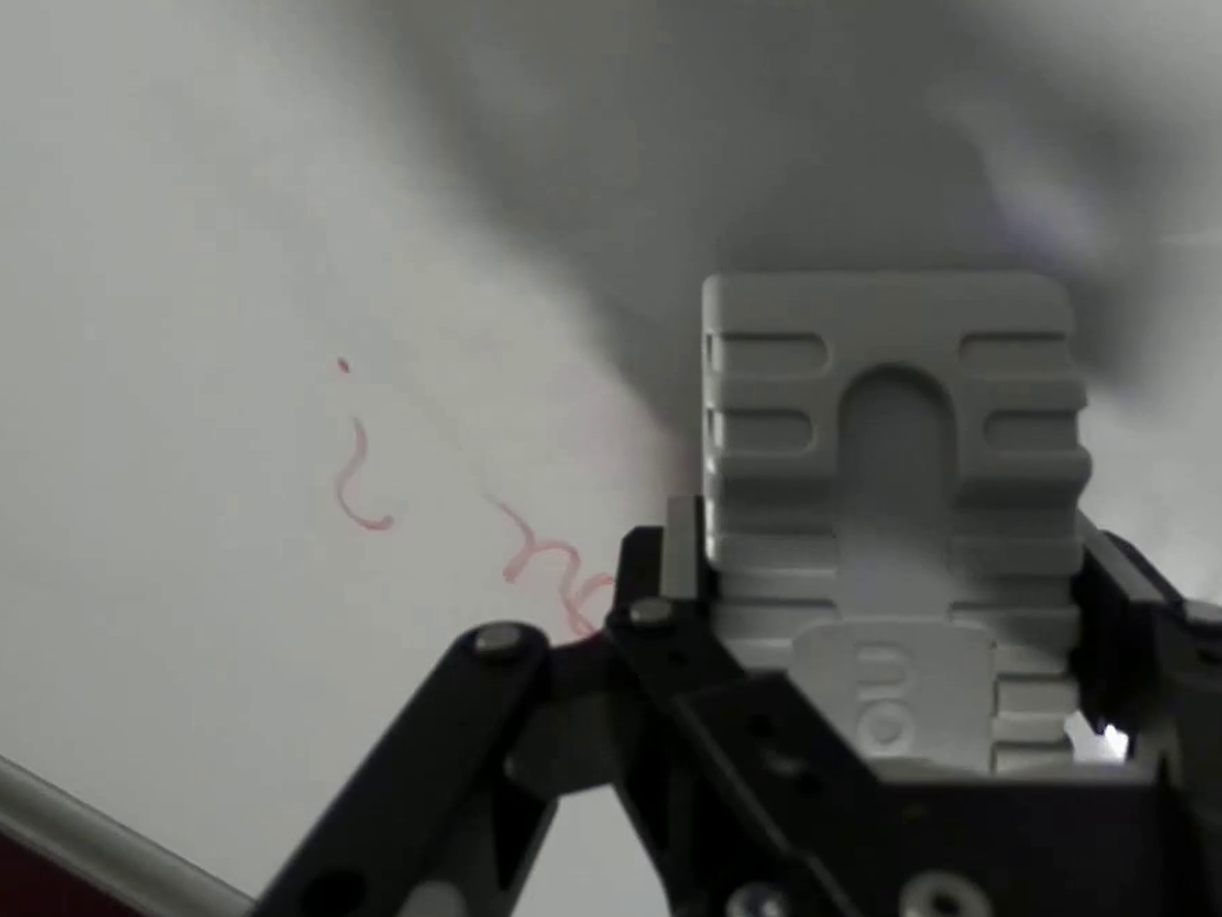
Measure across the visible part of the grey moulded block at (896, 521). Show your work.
Actual size ≈ 5.5 cm
Edges: (705, 521), (1078, 521)
Apparent size = 1078 - 705 = 373 px
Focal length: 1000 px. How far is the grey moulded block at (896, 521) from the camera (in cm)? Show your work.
Distance = focal length × actual size / apparent size = 1000 × 5.5 / 373 = 14.7 cm
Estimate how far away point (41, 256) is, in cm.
22.0
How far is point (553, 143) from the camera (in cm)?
18.5
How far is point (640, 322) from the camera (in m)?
0.195
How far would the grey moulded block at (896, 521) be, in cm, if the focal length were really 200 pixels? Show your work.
Distance = focal length × actual size / apparent size = 200 × 5.5 / 373 = 2.9 cm
